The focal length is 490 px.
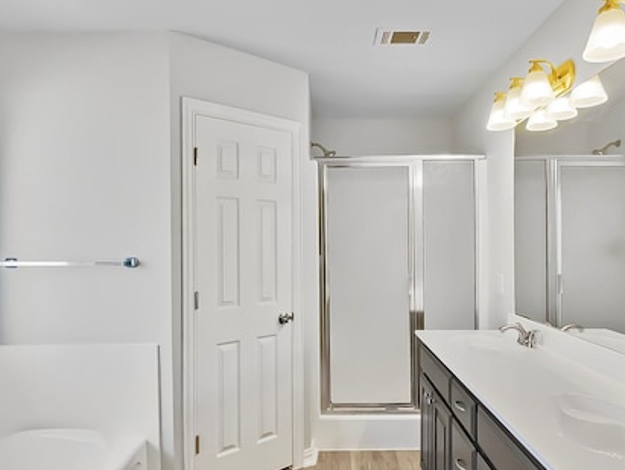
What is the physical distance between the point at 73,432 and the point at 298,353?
4.01ft

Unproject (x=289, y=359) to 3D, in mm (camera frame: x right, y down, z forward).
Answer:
(-132, 735, 2910)

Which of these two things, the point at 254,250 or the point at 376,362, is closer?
the point at 254,250

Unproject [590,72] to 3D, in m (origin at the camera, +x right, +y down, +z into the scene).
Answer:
(1.09, -0.64, 1.89)

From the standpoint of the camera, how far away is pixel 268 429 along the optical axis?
2799mm

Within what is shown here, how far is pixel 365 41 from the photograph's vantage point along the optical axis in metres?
2.51

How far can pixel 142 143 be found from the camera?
2.43 metres

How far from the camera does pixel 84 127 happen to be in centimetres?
243

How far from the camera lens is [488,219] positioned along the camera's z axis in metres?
3.16

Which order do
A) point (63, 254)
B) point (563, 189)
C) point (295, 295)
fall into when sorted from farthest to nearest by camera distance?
point (295, 295), point (63, 254), point (563, 189)

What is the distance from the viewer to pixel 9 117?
2446 millimetres

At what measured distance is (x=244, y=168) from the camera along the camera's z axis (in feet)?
8.87

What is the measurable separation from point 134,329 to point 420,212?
1.91 meters

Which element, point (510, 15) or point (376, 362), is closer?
point (510, 15)

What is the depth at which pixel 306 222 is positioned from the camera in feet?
9.98

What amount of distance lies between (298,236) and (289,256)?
0.43 feet

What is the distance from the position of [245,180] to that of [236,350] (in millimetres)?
927

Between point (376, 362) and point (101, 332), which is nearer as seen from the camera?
point (101, 332)

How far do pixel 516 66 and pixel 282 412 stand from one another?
235cm

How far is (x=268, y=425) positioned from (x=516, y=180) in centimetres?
190

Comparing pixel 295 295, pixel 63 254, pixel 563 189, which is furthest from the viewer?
pixel 295 295

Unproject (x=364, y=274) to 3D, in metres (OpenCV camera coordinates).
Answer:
(0.35, 0.26, 3.29)

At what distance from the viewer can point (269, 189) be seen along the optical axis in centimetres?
283
